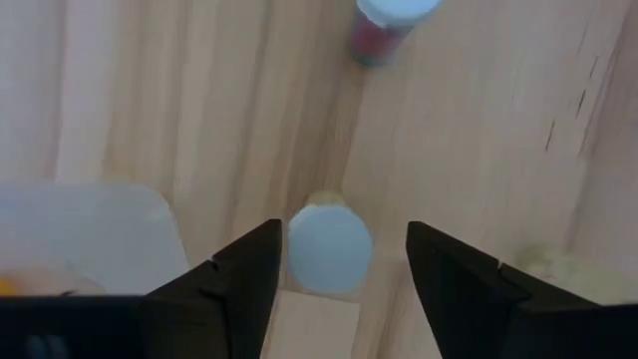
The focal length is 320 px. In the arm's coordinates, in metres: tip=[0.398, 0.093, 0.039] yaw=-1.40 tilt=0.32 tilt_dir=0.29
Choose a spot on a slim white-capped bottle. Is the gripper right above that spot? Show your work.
Slim white-capped bottle: pixel (331, 248)
Going straight down, the gripper lands at: (351, 238)
Gap right in the picture ≈ -0.007 m
Gap up in the picture ≈ 0.000 m
Picture right, in the arm's axes = (cos(yaw), sin(yaw)) = (cos(-1.40), sin(-1.40)) = (0.170, -0.985)
Picture up, in the arm's axes = (-sin(yaw), cos(yaw)) = (0.985, 0.170)
Move = gap right × picture right + gap up × picture up = -0.007 × (0.170, -0.985) + 0.000 × (0.985, 0.170) = (-0.001, 0.007) m
Goal = tip + move = (0.398, 0.093) + (-0.001, 0.007) = (0.397, 0.100) m
Length of the move = √((-0.001)² + 0.007²) = 0.007 m
Lined up (within 0.02 m)? 0.007 < 0.02, so yes
